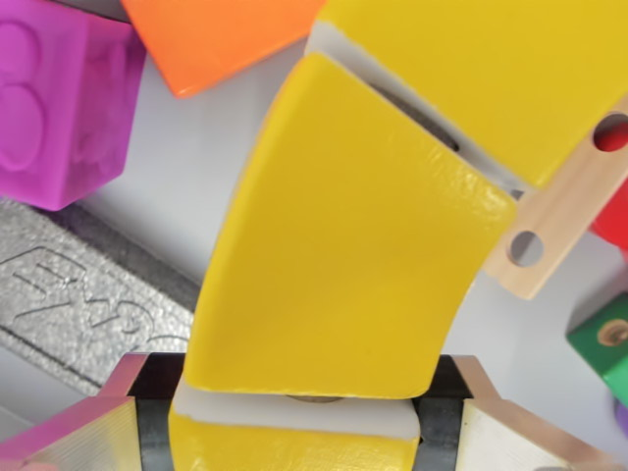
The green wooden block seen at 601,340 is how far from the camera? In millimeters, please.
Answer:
202 millimetres
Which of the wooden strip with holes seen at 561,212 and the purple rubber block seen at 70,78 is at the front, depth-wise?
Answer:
The purple rubber block
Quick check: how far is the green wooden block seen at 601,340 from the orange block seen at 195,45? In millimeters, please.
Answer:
189 millimetres
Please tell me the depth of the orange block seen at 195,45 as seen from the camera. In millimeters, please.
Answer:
158 millimetres
